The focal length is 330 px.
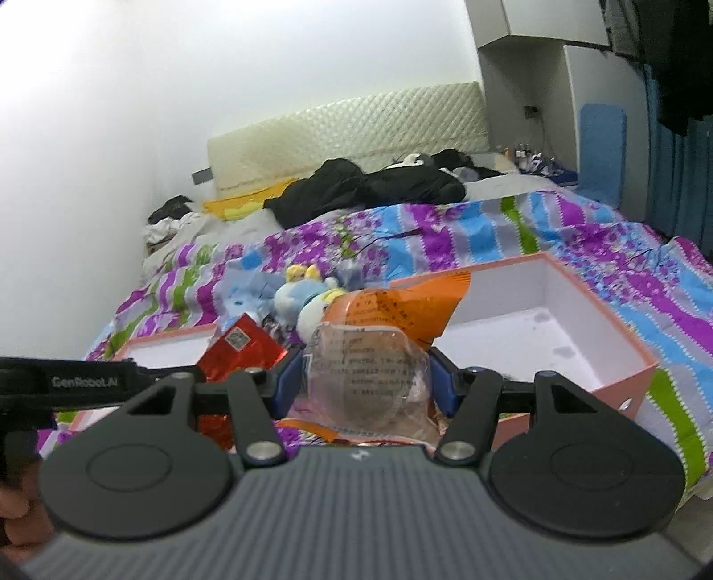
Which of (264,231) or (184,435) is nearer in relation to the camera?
(184,435)

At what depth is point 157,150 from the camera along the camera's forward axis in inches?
77.62

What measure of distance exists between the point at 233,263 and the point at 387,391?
2.916ft

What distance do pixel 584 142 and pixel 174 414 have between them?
2.099 metres

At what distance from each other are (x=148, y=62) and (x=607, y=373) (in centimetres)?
290.1

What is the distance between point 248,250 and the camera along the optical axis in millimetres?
957

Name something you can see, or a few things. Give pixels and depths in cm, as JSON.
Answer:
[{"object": "red packet", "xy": [243, 348], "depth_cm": 23.0}]

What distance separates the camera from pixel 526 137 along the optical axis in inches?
76.23

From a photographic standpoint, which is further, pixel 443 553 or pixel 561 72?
pixel 561 72

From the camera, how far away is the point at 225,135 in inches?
75.71

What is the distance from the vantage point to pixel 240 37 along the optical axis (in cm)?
168.1

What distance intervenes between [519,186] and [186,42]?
2.326 metres

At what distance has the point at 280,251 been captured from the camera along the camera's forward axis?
881mm

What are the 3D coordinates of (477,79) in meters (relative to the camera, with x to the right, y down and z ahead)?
(0.771, -1.310, 1.822)

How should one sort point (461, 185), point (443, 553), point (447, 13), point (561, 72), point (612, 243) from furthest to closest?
1. point (447, 13)
2. point (561, 72)
3. point (461, 185)
4. point (612, 243)
5. point (443, 553)

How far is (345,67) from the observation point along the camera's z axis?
1.807 m

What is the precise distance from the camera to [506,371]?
0.475m

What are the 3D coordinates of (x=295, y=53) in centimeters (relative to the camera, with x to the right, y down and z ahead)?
(-42.9, -143.5, 175.5)
